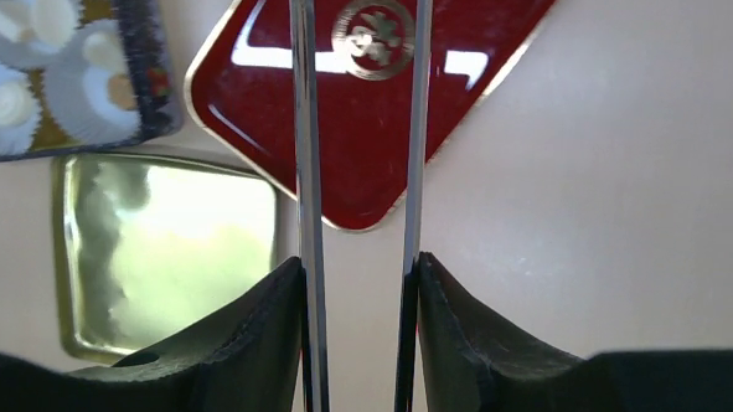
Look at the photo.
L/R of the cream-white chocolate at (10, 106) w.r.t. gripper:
Left
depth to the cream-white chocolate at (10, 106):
34.7 cm
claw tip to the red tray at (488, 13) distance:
23.4 cm
